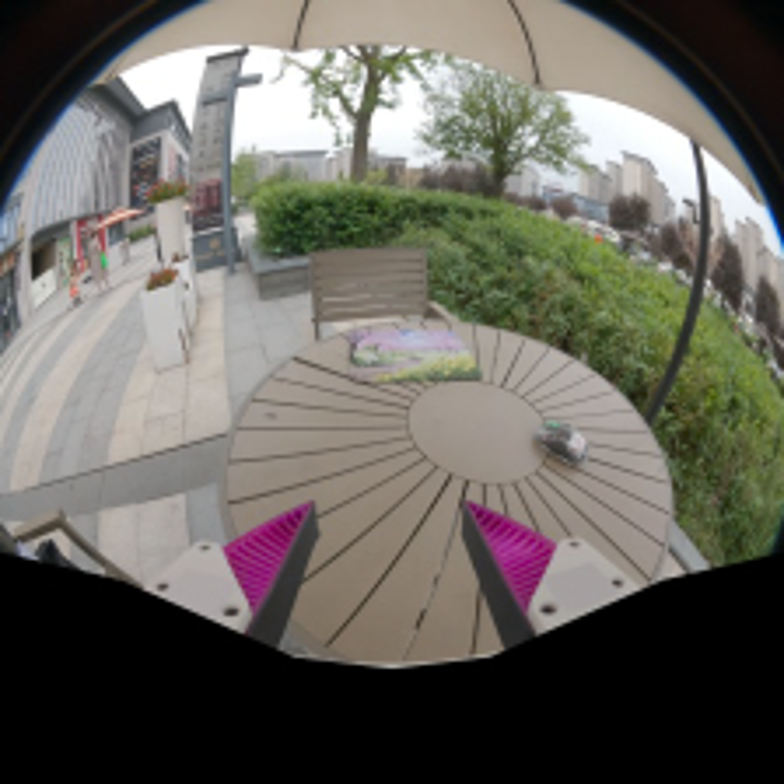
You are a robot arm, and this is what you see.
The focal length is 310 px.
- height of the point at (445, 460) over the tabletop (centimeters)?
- Relative to the tabletop, the height of the point at (445, 460) is 0.0cm.
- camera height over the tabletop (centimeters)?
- The camera is 34.3cm above the tabletop.
